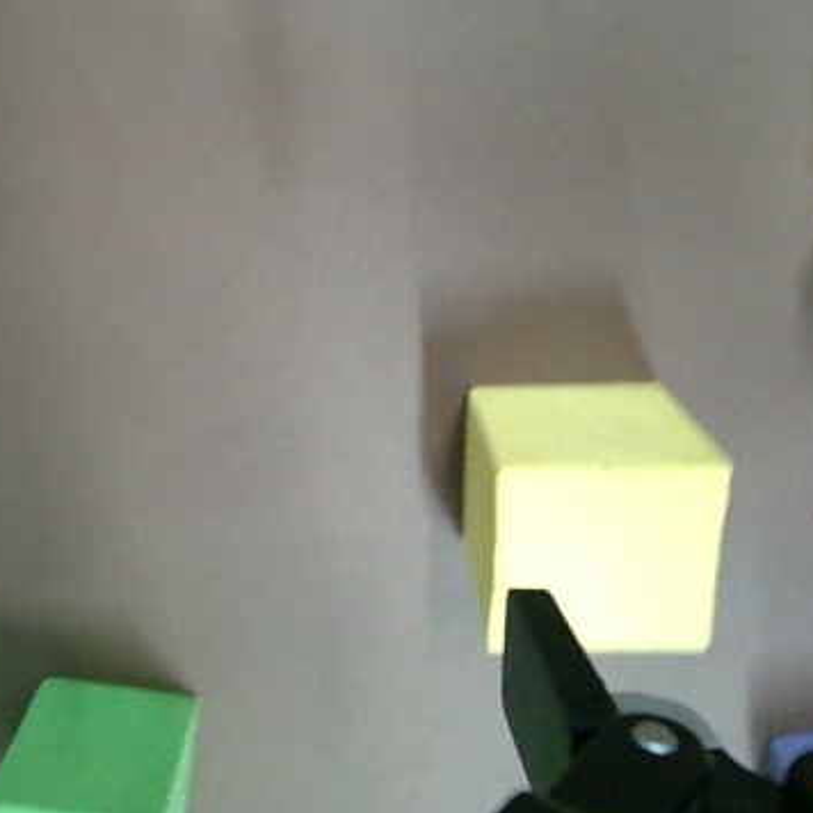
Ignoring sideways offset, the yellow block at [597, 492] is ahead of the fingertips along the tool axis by 3.1 in.
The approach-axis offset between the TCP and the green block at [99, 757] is 4.9 in.
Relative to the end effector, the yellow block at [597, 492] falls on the right.
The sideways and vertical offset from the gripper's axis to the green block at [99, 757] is 2.3 in to the left and 4.1 in down.
